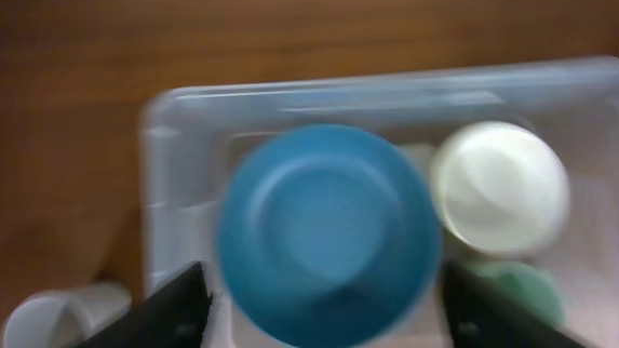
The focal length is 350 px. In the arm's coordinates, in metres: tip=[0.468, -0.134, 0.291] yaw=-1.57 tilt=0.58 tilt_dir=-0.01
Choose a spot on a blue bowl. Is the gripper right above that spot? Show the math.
Blue bowl: pixel (330, 239)
Spot straight below the gripper: (327, 218)
Offset right in the picture ≈ 0.003 m
Offset up in the picture ≈ -0.022 m
Picture right, in the arm's axes = (cos(yaw), sin(yaw)) = (cos(-1.57), sin(-1.57)) = (0.001, -1.000)
Picture up, in the arm's axes = (-sin(yaw), cos(yaw)) = (1.000, 0.001)
Move = offset right · picture right + offset up · picture up = 0.003 · (0.001, -1.000) + (-0.022) · (1.000, 0.001) = (-0.022, -0.003) m
Target = tip + move = (0.468, -0.134) + (-0.022, -0.003) = (0.446, -0.137) m
Distance to move = √((-0.022)² + (-0.003)²) = 0.022 m
Lined up (within 0.02 m)? 0.022 ≥ 0.02, so no
